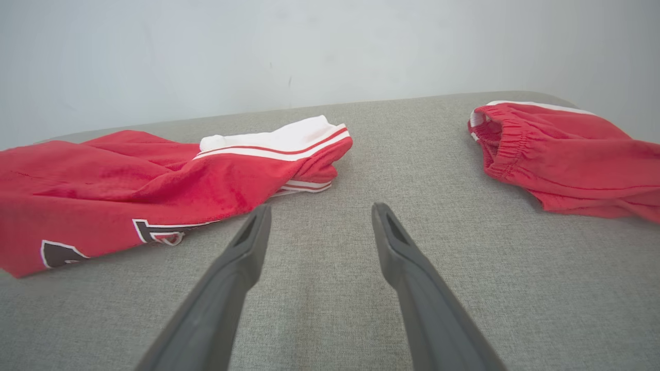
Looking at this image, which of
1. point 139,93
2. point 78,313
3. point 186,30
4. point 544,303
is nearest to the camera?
point 544,303

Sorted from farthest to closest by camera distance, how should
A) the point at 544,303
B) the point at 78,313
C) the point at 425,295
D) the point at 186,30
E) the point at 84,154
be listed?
the point at 186,30, the point at 84,154, the point at 78,313, the point at 544,303, the point at 425,295

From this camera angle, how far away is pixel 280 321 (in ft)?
0.561

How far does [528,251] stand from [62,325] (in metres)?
0.364

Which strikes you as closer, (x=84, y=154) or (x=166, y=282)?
(x=166, y=282)

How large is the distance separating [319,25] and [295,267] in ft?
1.558

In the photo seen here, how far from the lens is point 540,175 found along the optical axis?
19.6 centimetres

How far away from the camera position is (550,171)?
0.623ft

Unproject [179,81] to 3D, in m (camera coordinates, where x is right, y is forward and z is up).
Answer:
(-0.337, 0.551, 0.272)

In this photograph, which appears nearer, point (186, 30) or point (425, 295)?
point (425, 295)

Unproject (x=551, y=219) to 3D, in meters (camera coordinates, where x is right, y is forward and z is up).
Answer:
(0.182, 0.202, -0.013)

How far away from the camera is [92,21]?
473 mm

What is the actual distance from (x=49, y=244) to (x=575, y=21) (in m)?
0.815

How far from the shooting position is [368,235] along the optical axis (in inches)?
8.20

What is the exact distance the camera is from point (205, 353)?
0.056 m

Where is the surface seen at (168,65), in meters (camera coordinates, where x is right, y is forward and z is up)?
(-0.348, 0.528, 0.298)

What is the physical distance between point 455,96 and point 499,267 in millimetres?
315

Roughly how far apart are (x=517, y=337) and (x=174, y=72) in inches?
27.73

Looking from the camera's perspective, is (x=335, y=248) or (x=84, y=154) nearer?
(x=335, y=248)

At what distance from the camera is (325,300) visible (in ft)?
0.582

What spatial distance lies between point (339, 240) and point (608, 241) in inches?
8.20

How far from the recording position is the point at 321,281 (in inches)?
7.35

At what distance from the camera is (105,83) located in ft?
1.832
